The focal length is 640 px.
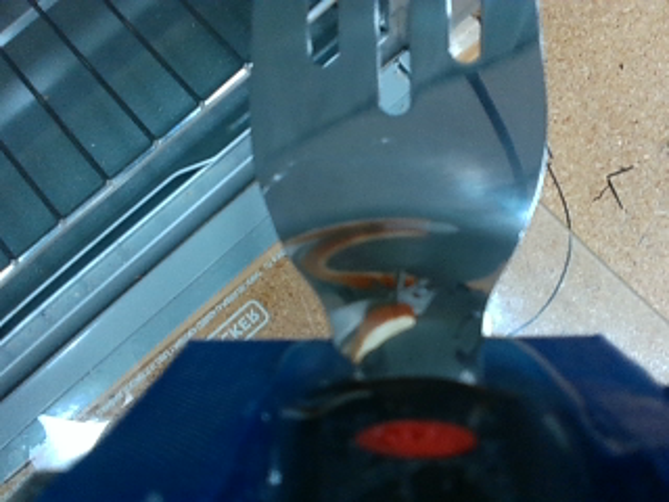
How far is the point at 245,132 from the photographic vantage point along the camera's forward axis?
0.235 m

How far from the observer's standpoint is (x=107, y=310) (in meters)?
0.246

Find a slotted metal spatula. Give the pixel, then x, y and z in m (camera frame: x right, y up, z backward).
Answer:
(398, 147), at (0.008, 0.016, -0.100)

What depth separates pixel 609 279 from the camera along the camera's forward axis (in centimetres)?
30.5

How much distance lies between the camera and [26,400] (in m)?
0.244

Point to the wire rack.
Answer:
(105, 105)

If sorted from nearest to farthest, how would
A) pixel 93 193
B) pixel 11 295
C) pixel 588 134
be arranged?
pixel 93 193 → pixel 11 295 → pixel 588 134

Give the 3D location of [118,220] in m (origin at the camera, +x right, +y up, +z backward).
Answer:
(-0.081, 0.010, -0.230)

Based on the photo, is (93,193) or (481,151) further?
(93,193)

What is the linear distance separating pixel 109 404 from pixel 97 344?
0.085ft

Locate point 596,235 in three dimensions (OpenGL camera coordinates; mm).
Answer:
(121, 7, -310)

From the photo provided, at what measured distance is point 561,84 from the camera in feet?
1.078

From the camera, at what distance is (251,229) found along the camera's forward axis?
256 millimetres

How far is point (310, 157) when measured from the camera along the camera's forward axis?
10.1 centimetres

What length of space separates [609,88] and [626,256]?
0.087 m

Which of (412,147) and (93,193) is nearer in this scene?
(412,147)

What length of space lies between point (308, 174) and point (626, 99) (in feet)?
0.901

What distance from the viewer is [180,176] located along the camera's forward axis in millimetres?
233

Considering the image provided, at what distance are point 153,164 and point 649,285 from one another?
0.751 ft
